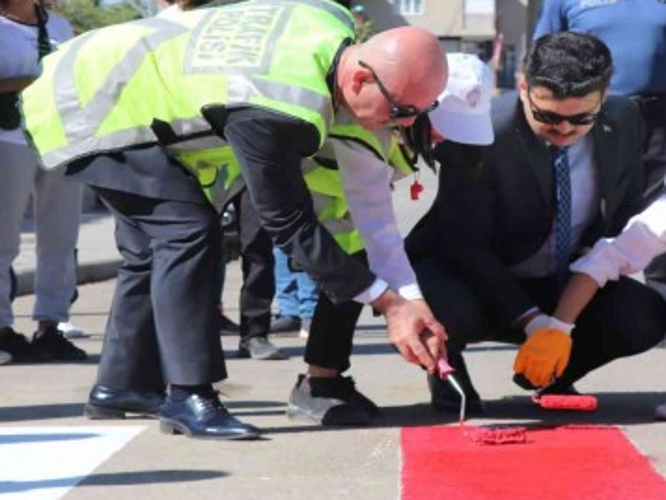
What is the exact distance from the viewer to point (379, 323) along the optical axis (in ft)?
36.1

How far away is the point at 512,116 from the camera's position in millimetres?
6630

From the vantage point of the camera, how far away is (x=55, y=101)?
21.0 feet

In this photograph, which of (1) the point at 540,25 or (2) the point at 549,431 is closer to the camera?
(2) the point at 549,431

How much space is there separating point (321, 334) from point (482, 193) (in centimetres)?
72

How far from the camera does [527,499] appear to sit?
512cm

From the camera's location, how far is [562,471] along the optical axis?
18.2 feet

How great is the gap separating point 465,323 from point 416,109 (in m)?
1.24

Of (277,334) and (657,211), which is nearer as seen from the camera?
(657,211)

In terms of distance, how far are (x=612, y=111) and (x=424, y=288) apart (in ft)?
3.00

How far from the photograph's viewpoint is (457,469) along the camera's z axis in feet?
18.3

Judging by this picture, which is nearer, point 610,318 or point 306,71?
point 306,71

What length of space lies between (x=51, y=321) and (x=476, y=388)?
2.33 metres

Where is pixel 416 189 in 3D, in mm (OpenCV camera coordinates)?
(274, -198, 6439)

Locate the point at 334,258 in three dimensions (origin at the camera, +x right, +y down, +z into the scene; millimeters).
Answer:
(6, 25, 5772)

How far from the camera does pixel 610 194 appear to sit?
679cm

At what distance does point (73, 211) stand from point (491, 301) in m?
3.18

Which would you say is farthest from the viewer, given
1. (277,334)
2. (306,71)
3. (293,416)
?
(277,334)

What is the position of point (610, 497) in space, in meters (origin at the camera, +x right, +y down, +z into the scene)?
(0.73, 0.65, 5.14)

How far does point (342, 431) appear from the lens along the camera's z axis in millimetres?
6398

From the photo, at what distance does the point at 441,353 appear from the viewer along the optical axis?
18.6ft

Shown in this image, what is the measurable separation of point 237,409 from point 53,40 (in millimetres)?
2826

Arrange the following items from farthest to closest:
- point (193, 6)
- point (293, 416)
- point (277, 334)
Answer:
point (277, 334) > point (193, 6) > point (293, 416)
